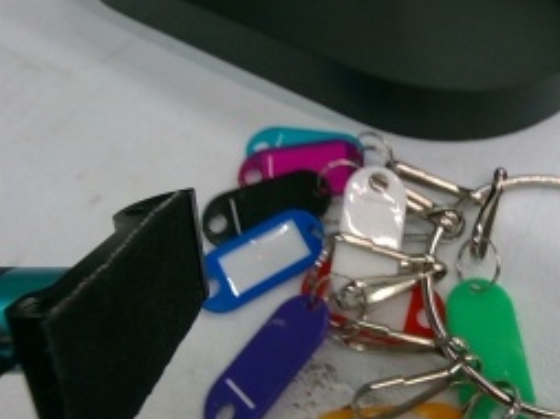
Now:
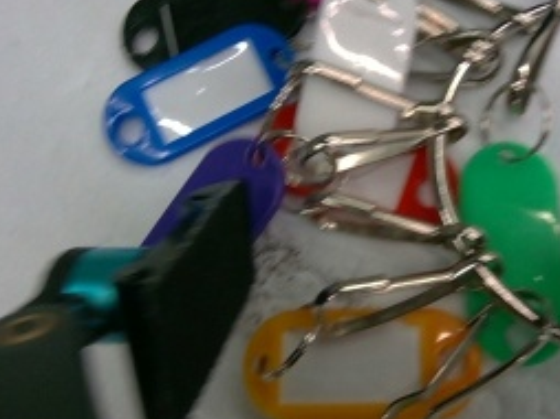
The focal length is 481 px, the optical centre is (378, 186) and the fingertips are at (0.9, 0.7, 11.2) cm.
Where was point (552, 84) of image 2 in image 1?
[500, 237]
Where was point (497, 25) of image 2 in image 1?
[458, 201]
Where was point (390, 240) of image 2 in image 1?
[401, 354]
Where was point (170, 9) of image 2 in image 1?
[235, 203]
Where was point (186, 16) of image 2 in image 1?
[246, 207]
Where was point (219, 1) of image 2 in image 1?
[270, 195]
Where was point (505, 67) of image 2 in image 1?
[468, 227]
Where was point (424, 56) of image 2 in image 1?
[413, 224]
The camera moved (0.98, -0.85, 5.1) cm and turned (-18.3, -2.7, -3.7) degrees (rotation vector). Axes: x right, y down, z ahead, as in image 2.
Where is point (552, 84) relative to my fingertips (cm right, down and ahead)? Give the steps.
Same point in image 1: (500, 237)
Lens distortion: small
Without the rotation = (500, 237) rotated by (18.3, 2.7, 3.7) degrees = (528, 90)
Parallax in x = 528 - 552 = -24 px
Pixels from centre = 528 - 378 = 150 px
Depth = (focal length · move right - pixels from centre · move ahead) / parallax = (481 · 0.98 - 150 · 5.1) / (-24) = (471.38 - 765) / (-24) = -293.62 / (-24) = 12.2 cm
Right of the camera = (x - centre x) · depth / focal length = (552 - 378) · 12.2 / 481 = 4.4 cm
Down from the camera = (y - centre y) · depth / focal length = (84 - 186) · 12.2 / 481 = -2.6 cm
Offset = (right, down, depth) - fingertips = (4.4, -2.6, 12.2) - (0.9, 0.7, 11.2) = (3.5, -3.3, 1.0) cm
If I closed now, would that point be between the fingertips? no
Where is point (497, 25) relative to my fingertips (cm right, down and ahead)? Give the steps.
Same point in image 1: (458, 201)
Lens distortion: small
Without the rotation = (458, 201) rotated by (18.3, 2.7, 3.7) degrees = (489, 49)
Parallax in y = 49 - 25 = 24 px
Pixels from centre = 49 - 186 = -137 px
Depth = (focal length · move down - pixels from centre · move ahead) / parallax = (481 · (-0.85) - (-137) · 5.1) / 24 = (-408.85 - (-698.7)) / 24 = 289.85 / 24 = 12.1 cm
Right of the camera = (x - centre x) · depth / focal length = (497 - 378) · 12.1 / 481 = 3.0 cm
Down from the camera = (y - centre y) · depth / focal length = (25 - 186) · 12.1 / 481 = -4.1 cm
Offset = (right, down, depth) - fingertips = (3.0, -4.1, 12.1) - (0.9, 0.7, 11.2) = (2.1, -4.8, 0.9) cm
If I closed now, would that point be between the fingertips? no
